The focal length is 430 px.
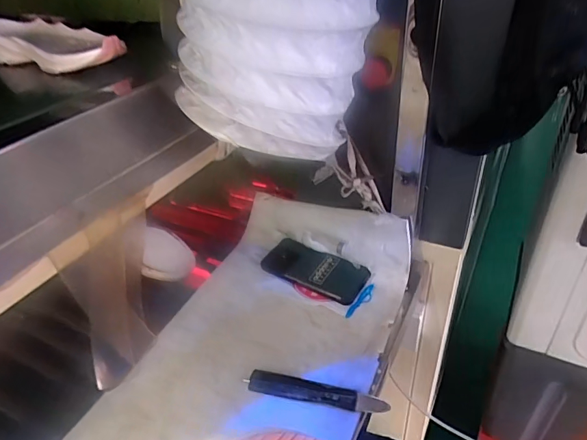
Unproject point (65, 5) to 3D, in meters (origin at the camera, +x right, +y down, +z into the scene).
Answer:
(-0.433, -0.408, 0.824)

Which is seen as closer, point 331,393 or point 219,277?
point 331,393

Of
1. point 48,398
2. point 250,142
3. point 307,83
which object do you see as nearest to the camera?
point 307,83

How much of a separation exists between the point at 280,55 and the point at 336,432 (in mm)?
423

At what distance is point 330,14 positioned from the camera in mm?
404

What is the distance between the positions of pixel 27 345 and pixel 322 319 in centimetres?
44.6

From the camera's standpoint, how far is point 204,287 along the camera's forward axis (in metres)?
0.682

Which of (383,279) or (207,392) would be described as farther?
(383,279)

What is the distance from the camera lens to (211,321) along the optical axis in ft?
2.044

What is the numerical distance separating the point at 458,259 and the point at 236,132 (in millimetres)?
446

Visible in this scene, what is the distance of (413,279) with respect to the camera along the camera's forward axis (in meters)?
0.691

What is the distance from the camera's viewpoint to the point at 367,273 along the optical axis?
0.668m

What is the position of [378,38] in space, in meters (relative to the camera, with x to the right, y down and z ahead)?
(0.110, -0.234, 0.560)

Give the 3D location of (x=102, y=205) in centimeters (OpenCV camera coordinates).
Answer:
(-21.4, -1.6, 48.6)

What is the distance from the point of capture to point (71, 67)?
543 mm

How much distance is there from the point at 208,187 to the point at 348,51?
486 millimetres

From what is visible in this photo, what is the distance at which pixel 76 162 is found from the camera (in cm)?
71.6

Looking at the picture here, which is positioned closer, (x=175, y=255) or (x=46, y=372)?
(x=46, y=372)

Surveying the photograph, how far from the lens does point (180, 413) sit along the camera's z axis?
0.517 metres

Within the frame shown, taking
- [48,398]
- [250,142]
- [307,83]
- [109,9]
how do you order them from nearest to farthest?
[307,83] < [250,142] < [48,398] < [109,9]

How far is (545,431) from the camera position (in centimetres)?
95.2

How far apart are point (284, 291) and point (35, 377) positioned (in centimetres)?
38.3

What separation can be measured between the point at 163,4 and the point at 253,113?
25.3 cm
